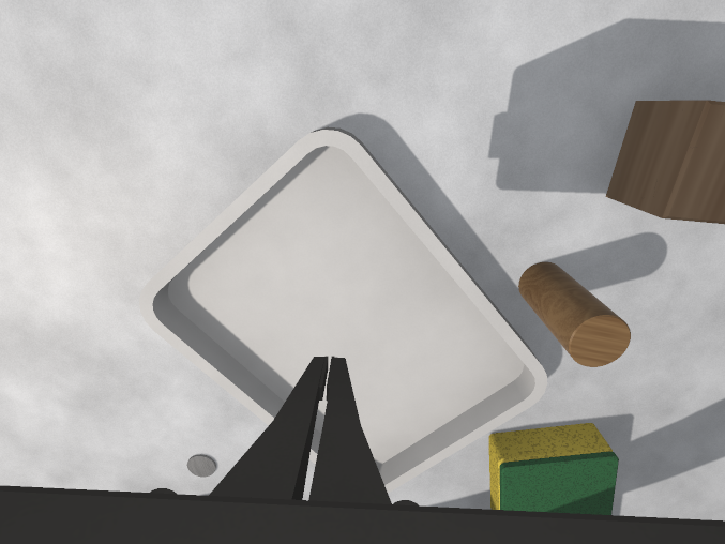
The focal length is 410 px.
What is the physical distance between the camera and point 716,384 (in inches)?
10.79

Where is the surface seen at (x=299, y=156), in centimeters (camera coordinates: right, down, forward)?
(-3.1, -5.6, 19.7)

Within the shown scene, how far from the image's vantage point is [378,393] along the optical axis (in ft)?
0.898

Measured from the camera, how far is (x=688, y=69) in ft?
0.661

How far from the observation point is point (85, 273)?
24.5 centimetres

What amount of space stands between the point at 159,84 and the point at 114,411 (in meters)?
0.218

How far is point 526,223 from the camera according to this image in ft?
0.761

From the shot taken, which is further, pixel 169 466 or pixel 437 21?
pixel 169 466

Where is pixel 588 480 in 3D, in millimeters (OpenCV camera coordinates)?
(146, 135, 263)

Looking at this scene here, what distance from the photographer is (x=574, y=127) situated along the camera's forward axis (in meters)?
0.212

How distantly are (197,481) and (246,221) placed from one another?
0.693ft

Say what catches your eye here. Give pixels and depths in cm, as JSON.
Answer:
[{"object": "sponge", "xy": [553, 470], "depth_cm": 26.0}, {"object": "coin", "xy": [201, 465], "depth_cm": 30.0}, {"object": "cylinder", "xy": [574, 315], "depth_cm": 18.8}, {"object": "block", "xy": [686, 162], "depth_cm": 17.1}, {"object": "tray", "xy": [345, 302], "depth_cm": 24.8}]

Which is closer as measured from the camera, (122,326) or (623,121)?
(623,121)

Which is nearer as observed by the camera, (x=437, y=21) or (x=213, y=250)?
(x=437, y=21)

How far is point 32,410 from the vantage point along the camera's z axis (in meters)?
0.284

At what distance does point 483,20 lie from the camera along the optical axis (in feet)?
0.637

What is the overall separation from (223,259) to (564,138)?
199mm

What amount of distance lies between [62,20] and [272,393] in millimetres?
230
